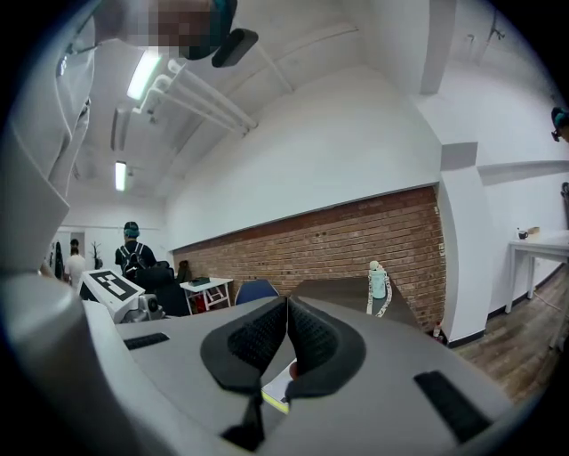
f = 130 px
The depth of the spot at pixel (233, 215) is 73.4 in.
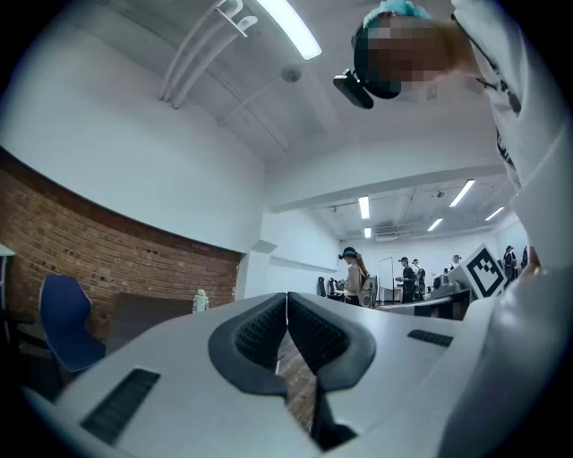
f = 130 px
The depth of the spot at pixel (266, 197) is 93.7 in.
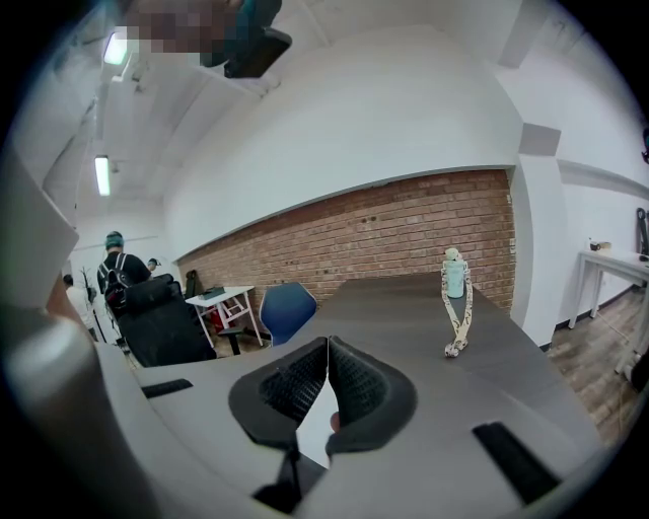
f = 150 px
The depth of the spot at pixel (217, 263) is 87.0 in.
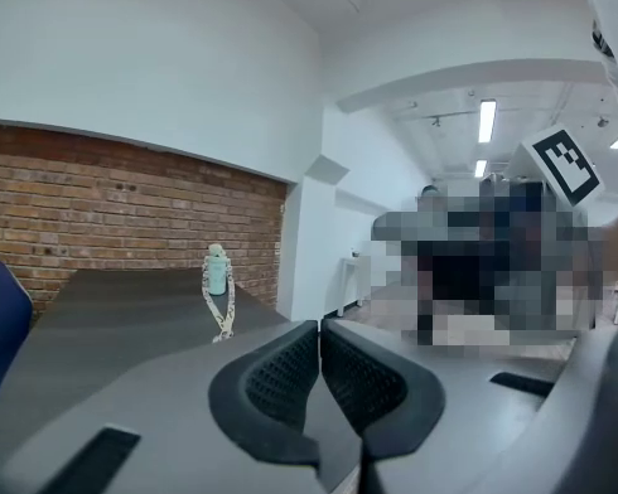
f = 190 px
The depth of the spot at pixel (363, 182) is 98.3 in.
